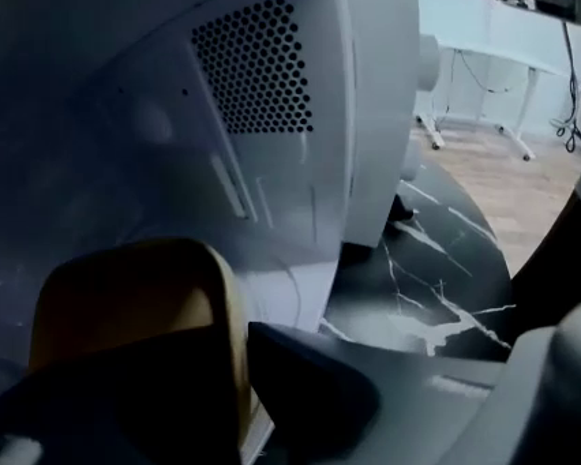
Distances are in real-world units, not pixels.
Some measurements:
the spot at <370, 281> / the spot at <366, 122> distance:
5.5 in.
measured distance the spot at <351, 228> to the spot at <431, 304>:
4.1 in.
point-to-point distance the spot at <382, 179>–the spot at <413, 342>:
5.4 in.
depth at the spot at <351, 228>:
7.4 in.
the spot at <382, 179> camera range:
5.7 in.
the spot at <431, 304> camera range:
6.9 in.
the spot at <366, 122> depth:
4.4 in.
